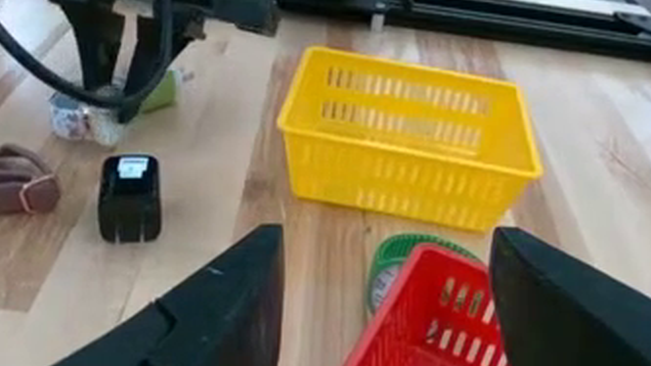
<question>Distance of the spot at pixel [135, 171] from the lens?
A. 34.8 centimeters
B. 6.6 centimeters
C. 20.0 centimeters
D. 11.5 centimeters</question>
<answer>A</answer>
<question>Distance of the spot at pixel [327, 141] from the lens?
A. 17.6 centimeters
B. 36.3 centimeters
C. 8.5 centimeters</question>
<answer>B</answer>
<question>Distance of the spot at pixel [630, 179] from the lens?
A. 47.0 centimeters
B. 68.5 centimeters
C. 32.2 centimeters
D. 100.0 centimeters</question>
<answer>A</answer>
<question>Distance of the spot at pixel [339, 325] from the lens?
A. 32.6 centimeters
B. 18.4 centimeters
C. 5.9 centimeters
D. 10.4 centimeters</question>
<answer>A</answer>
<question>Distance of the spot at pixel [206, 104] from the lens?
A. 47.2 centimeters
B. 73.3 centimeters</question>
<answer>A</answer>
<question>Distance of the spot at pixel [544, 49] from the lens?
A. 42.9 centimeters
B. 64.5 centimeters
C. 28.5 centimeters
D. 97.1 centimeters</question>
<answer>B</answer>
